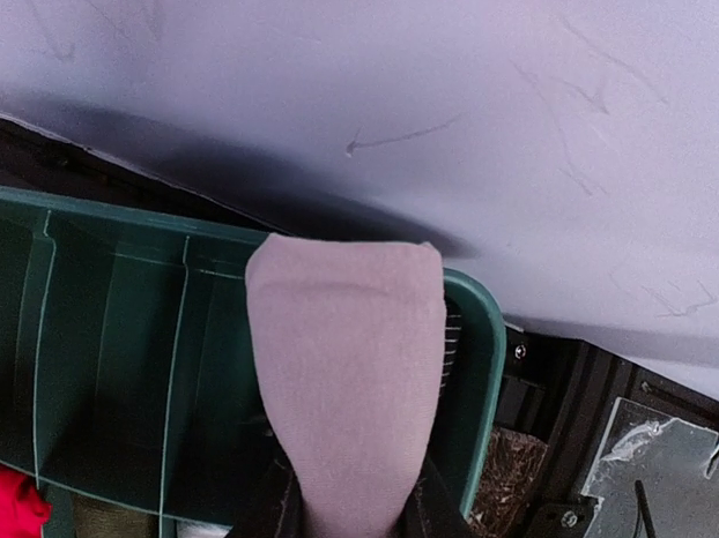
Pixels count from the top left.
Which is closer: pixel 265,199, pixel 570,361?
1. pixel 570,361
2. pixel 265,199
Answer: 2. pixel 265,199
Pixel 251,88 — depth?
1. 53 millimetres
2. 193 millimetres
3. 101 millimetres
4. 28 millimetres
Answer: 3. 101 millimetres
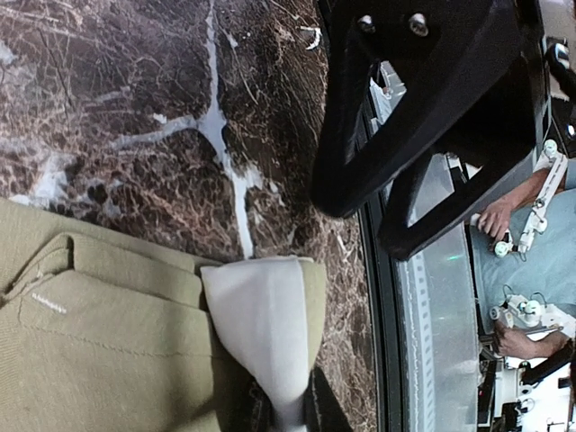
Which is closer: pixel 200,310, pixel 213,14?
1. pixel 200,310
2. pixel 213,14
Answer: 1. pixel 200,310
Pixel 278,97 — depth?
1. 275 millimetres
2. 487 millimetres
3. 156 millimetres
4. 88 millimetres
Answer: 3. 156 millimetres
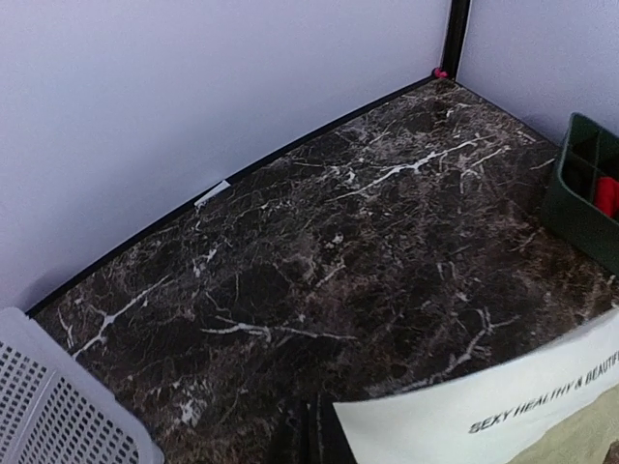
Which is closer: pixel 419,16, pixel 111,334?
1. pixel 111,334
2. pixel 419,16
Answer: 1. pixel 111,334
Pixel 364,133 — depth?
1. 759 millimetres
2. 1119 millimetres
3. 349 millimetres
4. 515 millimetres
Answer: 4. 515 millimetres
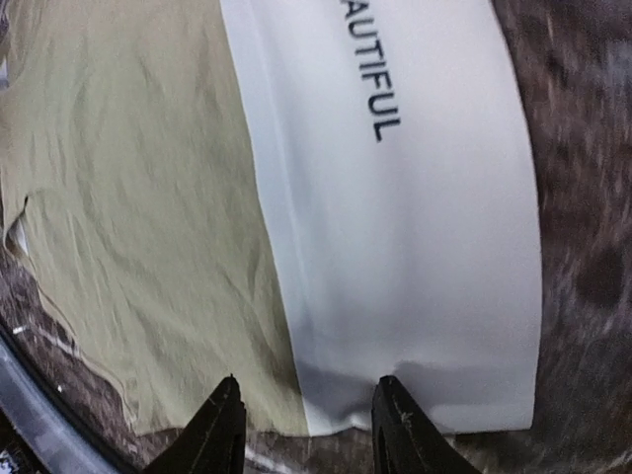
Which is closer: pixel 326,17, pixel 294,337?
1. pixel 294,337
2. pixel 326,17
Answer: 2. pixel 326,17
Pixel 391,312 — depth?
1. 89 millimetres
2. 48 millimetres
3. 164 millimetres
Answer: 1. 89 millimetres
